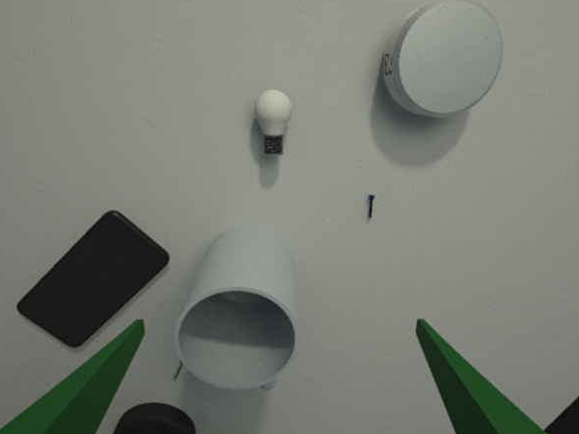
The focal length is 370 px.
Depth comparison between the can located at (443, 56) and the bolt located at (370, 205): which is farther?
The bolt
Let me know how far beyond the bulb located at (273, 119) point (393, 250) sits along the viewing direction. A rough figure will do.
About 8 centimetres
If I'm looking through this camera, how far away is point (118, 166)? A rough figure will do.
About 33 centimetres
What is the true 3D distance from the bulb located at (273, 119) to the bolt located at (370, 205)? A rough figure will do.
About 12 centimetres
Of the phone located at (93, 280) and point (326, 19), which has the smaller depth?
Point (326, 19)
What is the true 3D distance from the phone located at (93, 280) to the can located at (443, 56)? A rough figure will do.
About 36 centimetres
Give me the depth of point (67, 187). A rough figure will do.
About 33 centimetres
